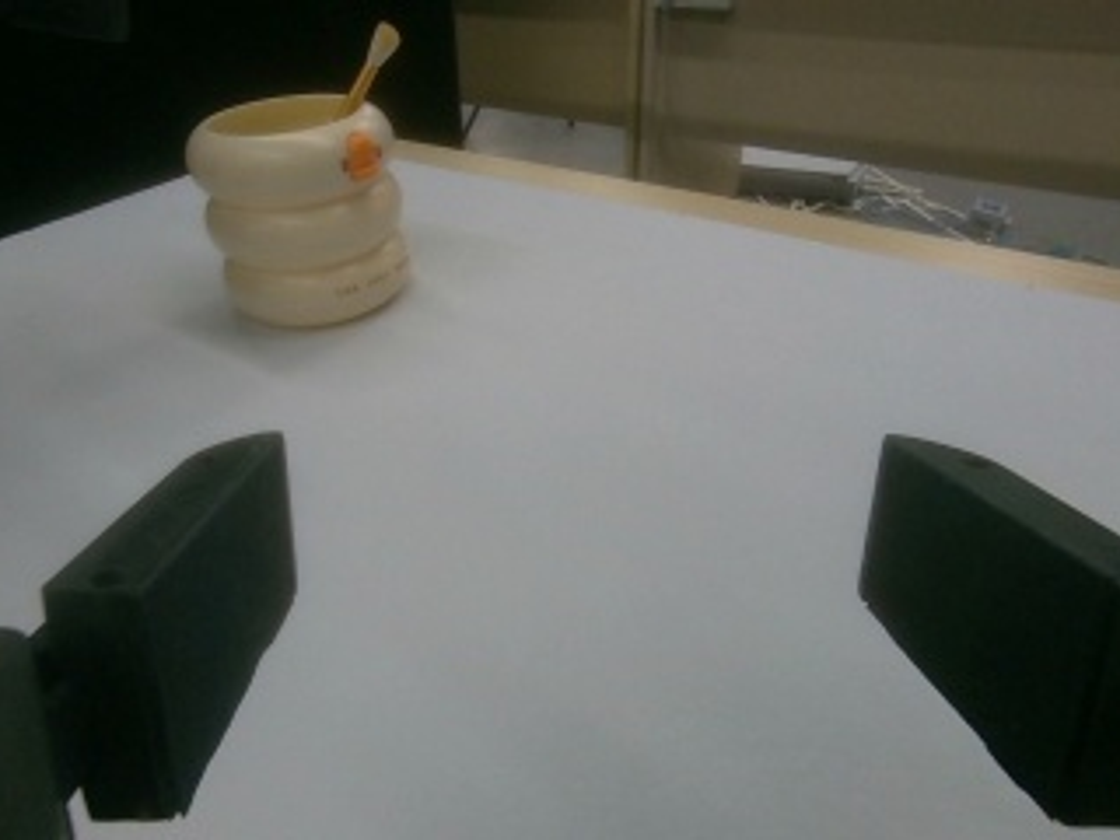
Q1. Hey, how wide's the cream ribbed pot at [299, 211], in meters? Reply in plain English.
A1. The true width of the cream ribbed pot at [299, 211] is 0.096 m.

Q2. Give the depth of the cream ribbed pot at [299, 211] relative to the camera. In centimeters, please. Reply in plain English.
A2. From the viewpoint of this photo, the cream ribbed pot at [299, 211] is 36.4 cm away.

